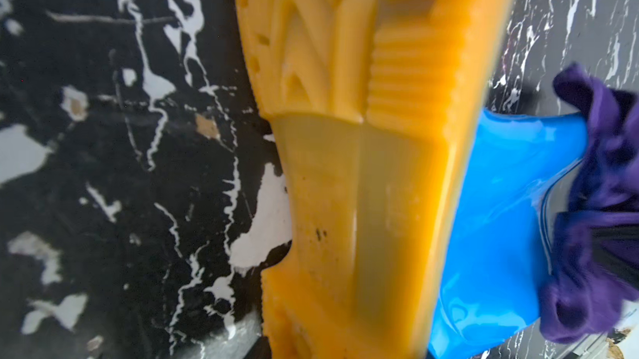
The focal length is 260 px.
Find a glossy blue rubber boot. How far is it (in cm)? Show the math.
Location: (528, 150)
Opposite edges: (478, 353), (536, 117)
Apparent span = √((536 - 478)² + (353 - 117)²) = 243 px
Real span ≈ 14.6 cm
Distance = focal length × real span / apparent span = 260 × 14.6 / 243 = 15.6 cm
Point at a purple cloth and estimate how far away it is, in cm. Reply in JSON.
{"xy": [623, 184], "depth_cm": 16.7}
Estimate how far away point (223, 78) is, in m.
0.090
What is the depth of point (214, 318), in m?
0.102
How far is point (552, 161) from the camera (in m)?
0.163
